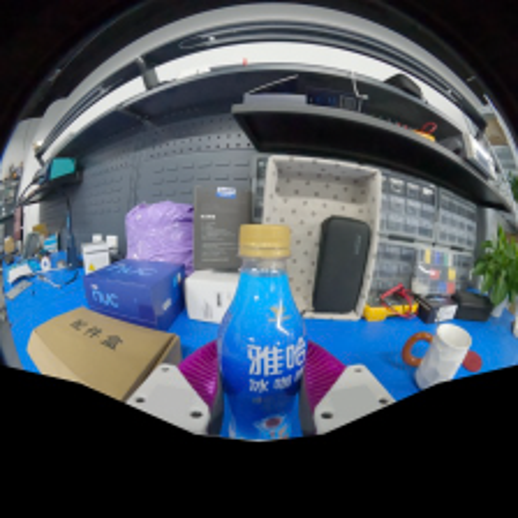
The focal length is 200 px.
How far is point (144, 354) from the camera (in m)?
0.19
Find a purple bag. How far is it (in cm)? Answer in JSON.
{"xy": [160, 232], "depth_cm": 46.4}
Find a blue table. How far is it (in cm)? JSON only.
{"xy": [371, 348], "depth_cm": 31.7}
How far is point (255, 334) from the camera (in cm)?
9.3
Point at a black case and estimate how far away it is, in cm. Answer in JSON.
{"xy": [341, 262], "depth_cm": 40.8}
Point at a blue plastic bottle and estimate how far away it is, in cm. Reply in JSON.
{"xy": [262, 343], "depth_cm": 9.2}
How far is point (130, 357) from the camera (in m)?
0.18
